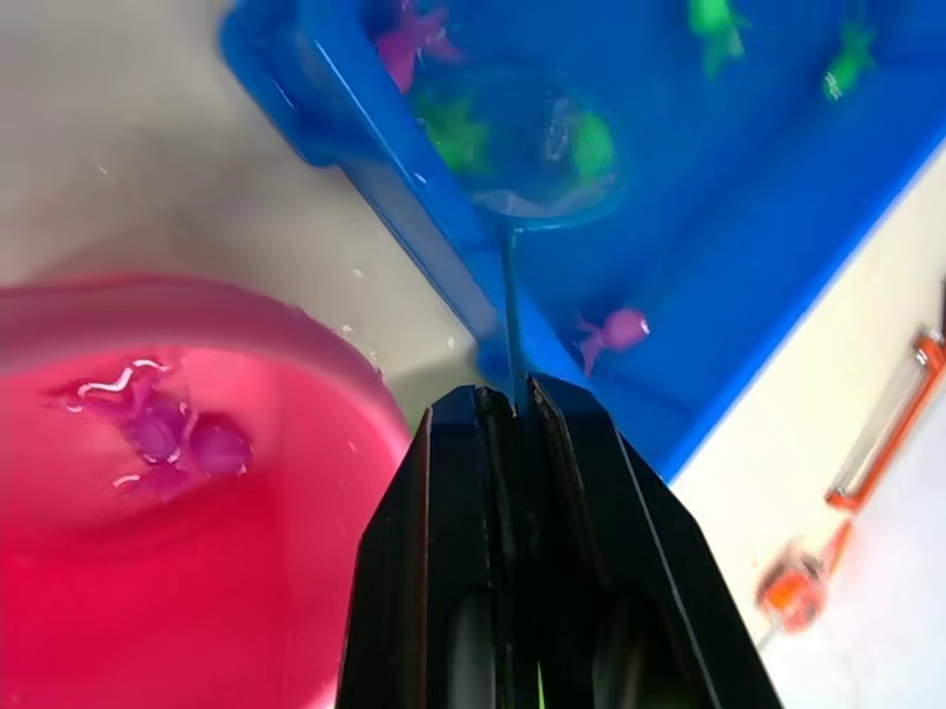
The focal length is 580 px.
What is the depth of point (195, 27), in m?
0.153
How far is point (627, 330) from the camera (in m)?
0.241
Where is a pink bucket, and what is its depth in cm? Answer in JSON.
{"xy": [120, 572], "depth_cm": 16.2}
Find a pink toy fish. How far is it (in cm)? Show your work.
Position in the image: (625, 328)
Edge pixels: (579, 349), (649, 330)
Size in the image = sqrt((649 - 579)^2 + (349 - 330)^2) = 73 px
True size ≈ 3.0 cm
Depth = focal length * true size / size in the image = 580 * 3.0 / 73 = 23.8 cm
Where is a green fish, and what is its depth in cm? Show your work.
Position in the image: (843, 74)
Edge pixels: (838, 99), (865, 27)
Size in the image = sqrt((865 - 838)^2 + (99 - 27)^2) = 77 px
True size ≈ 3.8 cm
Depth = focal length * true size / size in the image = 580 * 3.8 / 77 = 28.6 cm
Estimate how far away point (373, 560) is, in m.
0.060
